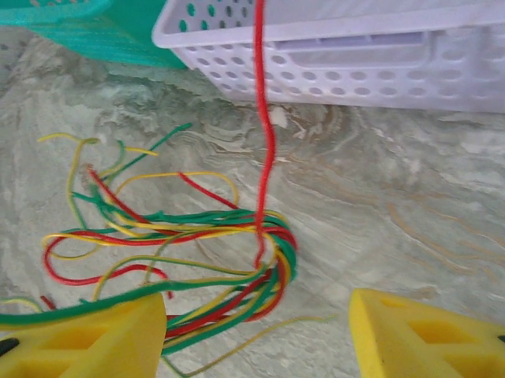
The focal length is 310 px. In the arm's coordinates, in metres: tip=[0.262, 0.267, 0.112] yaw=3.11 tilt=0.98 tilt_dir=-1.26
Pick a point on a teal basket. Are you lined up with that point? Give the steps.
Teal basket: at (109, 31)
Where the gripper would land, going straight down: (333, 318)
Error right in the image ≈ -0.127 m
Error up in the image ≈ 0.208 m
Image right, in the arm's axes = (cos(yaw), sin(yaw)) = (cos(3.11), sin(3.11)) = (-1.000, 0.032)
Image up, in the arm's axes = (-sin(yaw), cos(yaw)) = (-0.032, -1.000)
Move = error right × image right + error up × image up = -0.127 × (-1.000, 0.032) + 0.208 × (-0.032, -1.000) = (0.120, -0.212) m
New position = tip + move = (0.262, 0.267) + (0.120, -0.212) = (0.382, 0.055) m
Distance to move = √(0.120² + (-0.212)²) = 0.244 m
Lined up (within 0.02 m)? 0.244 ≥ 0.02, so no
